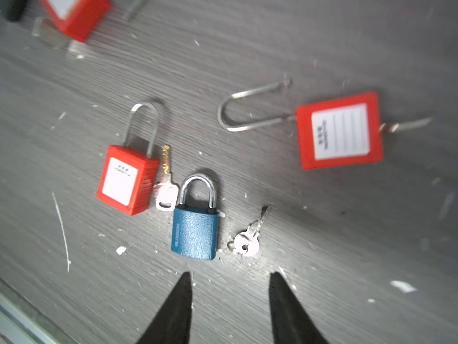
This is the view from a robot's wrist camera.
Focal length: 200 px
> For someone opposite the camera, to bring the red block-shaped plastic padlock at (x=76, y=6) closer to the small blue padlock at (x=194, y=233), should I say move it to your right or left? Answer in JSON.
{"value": "left"}
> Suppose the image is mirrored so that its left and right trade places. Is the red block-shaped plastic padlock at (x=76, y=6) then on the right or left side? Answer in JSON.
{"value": "right"}
